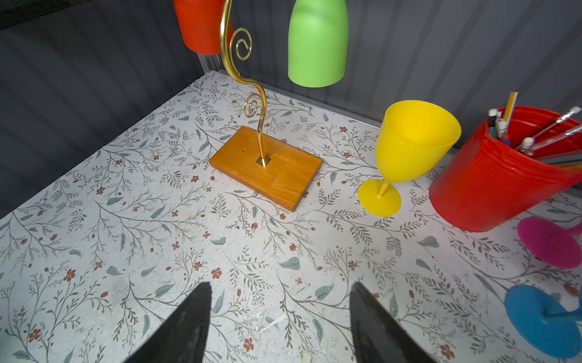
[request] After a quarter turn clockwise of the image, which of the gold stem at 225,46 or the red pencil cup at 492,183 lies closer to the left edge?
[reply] the red pencil cup
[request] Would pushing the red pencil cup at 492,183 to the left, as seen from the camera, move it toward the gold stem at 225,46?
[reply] yes
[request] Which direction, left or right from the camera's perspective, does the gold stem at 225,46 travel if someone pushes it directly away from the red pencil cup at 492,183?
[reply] left
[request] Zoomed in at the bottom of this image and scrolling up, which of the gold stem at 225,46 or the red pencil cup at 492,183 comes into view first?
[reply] the red pencil cup
